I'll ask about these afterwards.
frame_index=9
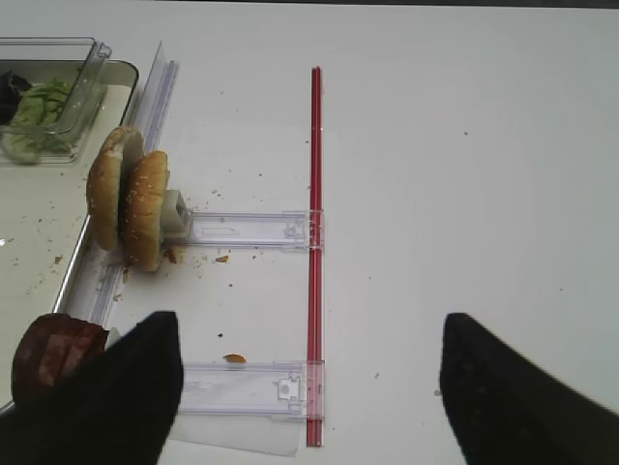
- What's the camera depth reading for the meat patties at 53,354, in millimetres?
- approximately 276 millimetres
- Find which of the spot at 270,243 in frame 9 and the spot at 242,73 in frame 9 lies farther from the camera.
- the spot at 242,73 in frame 9
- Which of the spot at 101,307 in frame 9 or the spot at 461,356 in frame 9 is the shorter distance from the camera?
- the spot at 461,356 in frame 9
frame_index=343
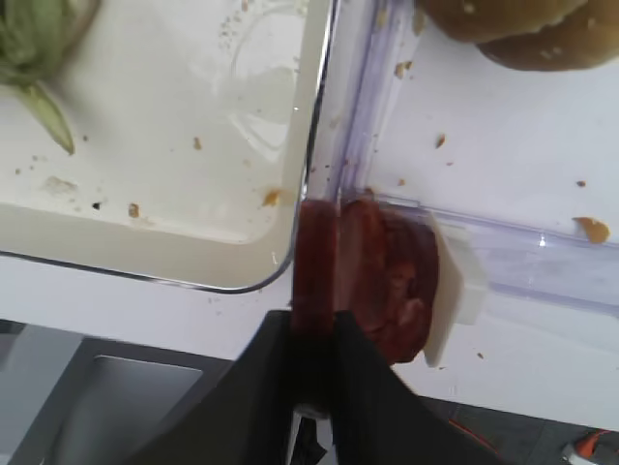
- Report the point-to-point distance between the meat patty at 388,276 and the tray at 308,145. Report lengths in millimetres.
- approximately 55 millimetres
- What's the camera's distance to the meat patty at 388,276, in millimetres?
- approximately 152 millimetres
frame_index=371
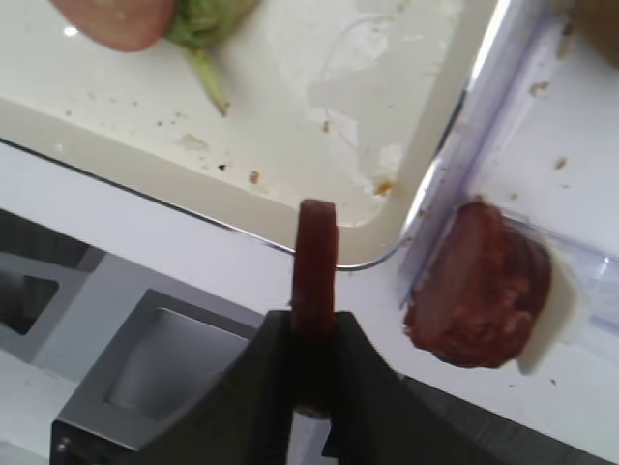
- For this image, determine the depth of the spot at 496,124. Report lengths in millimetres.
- approximately 198 millimetres
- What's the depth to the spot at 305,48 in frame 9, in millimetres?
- approximately 569 millimetres
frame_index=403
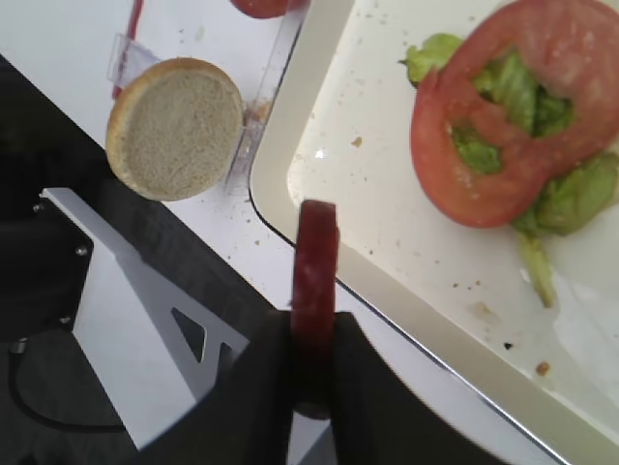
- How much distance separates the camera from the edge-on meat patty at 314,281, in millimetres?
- approximately 98 millimetres
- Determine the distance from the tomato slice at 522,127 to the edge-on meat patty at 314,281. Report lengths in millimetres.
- approximately 125 millimetres
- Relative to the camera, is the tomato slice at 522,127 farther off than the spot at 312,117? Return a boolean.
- false
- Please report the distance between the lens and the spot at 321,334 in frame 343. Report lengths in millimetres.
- approximately 100 millimetres
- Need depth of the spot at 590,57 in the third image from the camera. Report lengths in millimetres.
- approximately 182 millimetres
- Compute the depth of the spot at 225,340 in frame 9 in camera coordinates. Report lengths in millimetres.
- approximately 351 millimetres
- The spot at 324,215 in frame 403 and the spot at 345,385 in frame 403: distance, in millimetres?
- approximately 35 millimetres
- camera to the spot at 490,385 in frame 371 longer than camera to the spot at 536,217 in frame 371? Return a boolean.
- true
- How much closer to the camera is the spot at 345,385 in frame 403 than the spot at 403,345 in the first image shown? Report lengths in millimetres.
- 267 millimetres
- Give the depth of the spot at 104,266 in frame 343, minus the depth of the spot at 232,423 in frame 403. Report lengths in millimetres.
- 127 millimetres
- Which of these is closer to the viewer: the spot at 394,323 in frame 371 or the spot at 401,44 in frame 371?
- the spot at 401,44 in frame 371
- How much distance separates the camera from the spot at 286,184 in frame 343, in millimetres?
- approximately 202 millimetres
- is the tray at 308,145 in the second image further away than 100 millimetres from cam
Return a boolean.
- true
